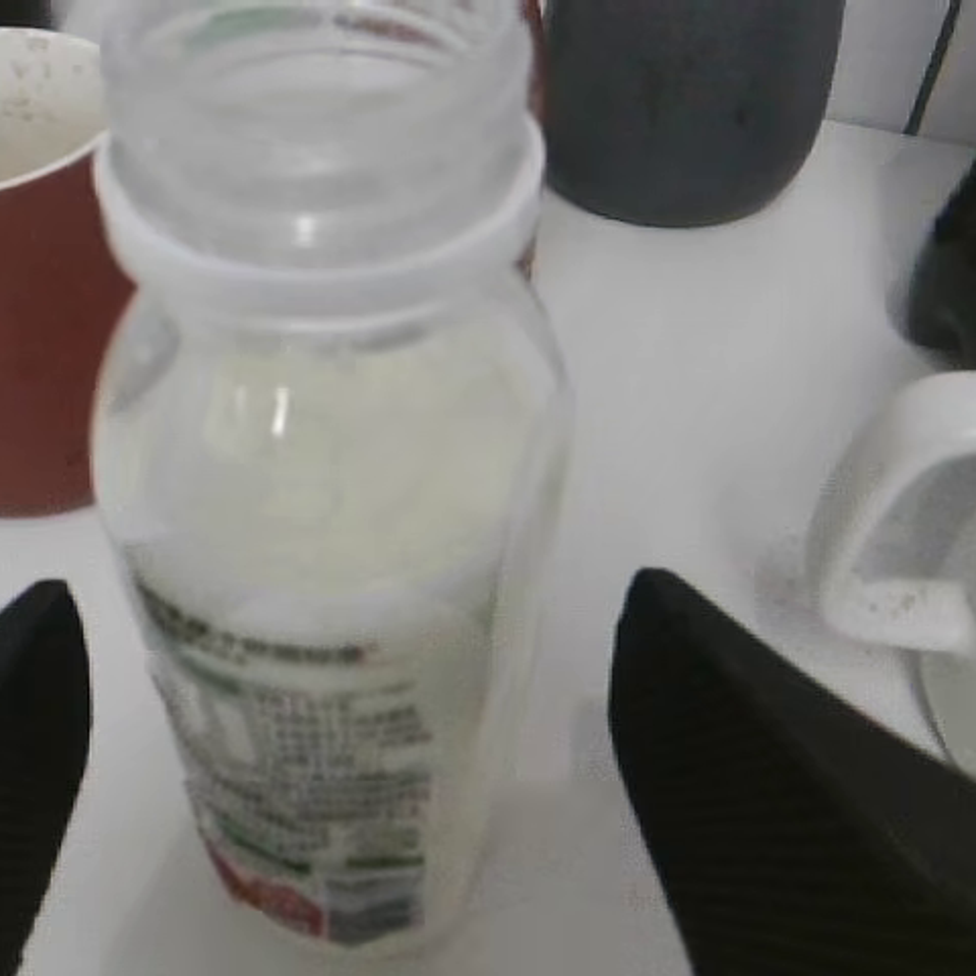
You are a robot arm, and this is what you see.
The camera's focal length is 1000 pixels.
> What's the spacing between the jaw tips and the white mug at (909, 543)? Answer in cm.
13.6 centimetres.
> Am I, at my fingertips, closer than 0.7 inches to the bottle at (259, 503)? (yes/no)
No.
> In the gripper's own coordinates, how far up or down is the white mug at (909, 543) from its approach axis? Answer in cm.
Down: 2.7 centimetres.
